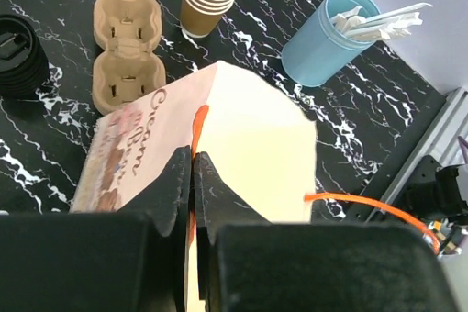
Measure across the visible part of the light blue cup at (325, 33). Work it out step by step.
True size ≈ 9.8 cm
Opposite edges: (308, 19), (353, 58)
Size in the image = √((353 - 308)² + (58 - 19)²) = 60 px
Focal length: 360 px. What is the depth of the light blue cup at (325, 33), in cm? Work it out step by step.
Distance = focal length · true size / size in the image = 360 · 9.8 / 60 = 58.8 cm
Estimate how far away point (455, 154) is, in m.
0.710
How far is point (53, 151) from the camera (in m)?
0.530
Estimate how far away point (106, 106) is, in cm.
50.6
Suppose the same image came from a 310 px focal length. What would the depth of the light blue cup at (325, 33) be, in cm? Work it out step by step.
Distance = focal length · true size / size in the image = 310 · 9.8 / 60 = 50.6 cm
